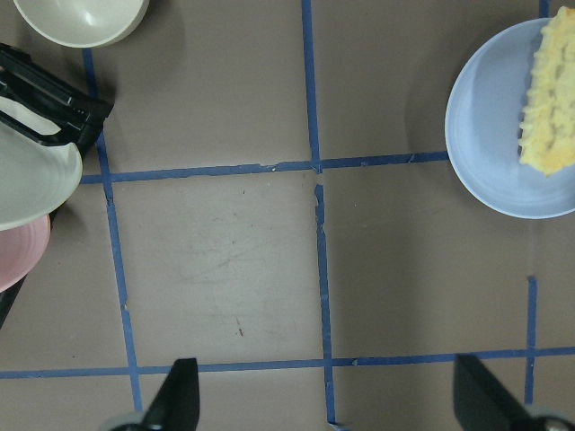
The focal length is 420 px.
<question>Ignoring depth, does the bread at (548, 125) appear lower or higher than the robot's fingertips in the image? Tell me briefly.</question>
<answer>The bread at (548, 125) is higher in the image.</answer>
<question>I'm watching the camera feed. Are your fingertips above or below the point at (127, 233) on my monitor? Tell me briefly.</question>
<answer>The fingertips appear below the point at (127, 233) in the picture.</answer>
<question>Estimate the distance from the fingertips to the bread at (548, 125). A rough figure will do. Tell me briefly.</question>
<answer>Distance is 413 millimeters.</answer>
